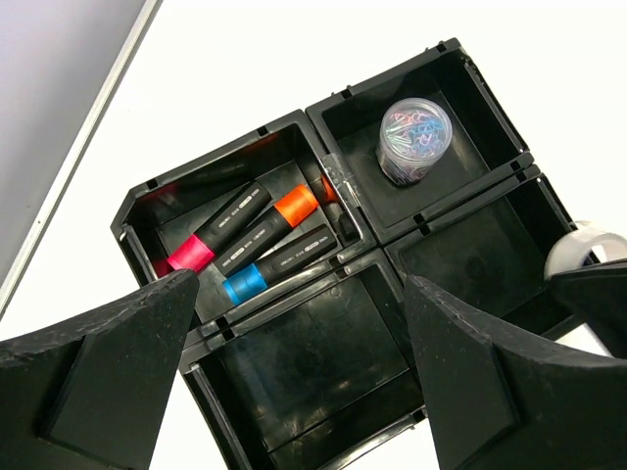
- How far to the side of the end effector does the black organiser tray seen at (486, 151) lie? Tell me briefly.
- About 17.1 centimeters to the right.
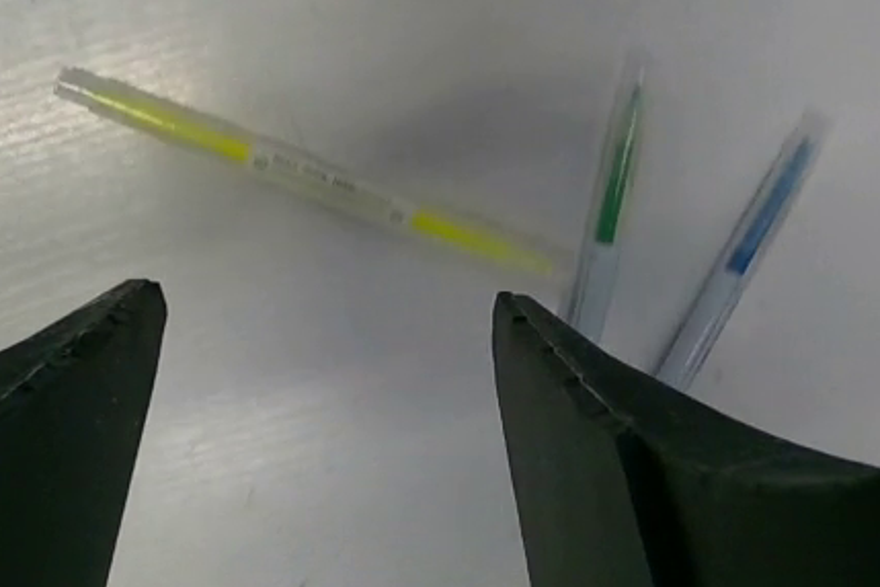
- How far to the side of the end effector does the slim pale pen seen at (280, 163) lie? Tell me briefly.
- About 1.5 centimeters to the left.
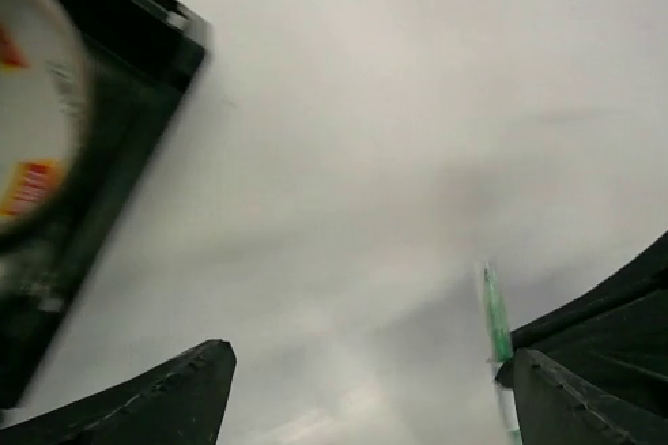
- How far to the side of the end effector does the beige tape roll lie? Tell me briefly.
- About 13.0 centimeters to the left.
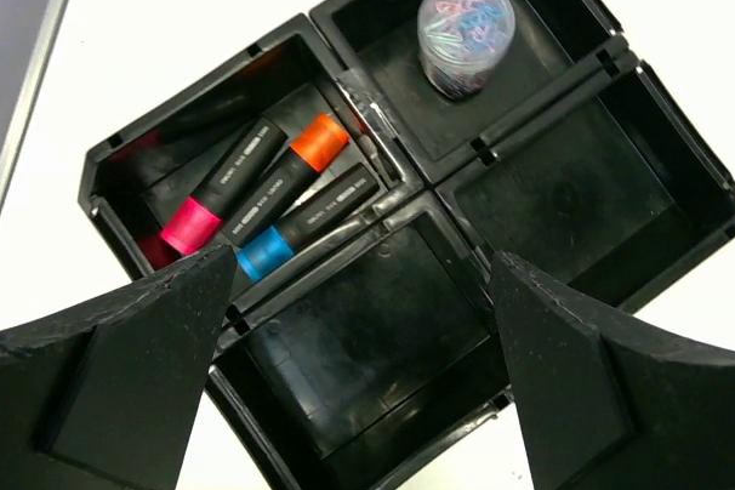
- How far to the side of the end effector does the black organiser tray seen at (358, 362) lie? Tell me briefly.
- About 0.8 centimeters to the left.
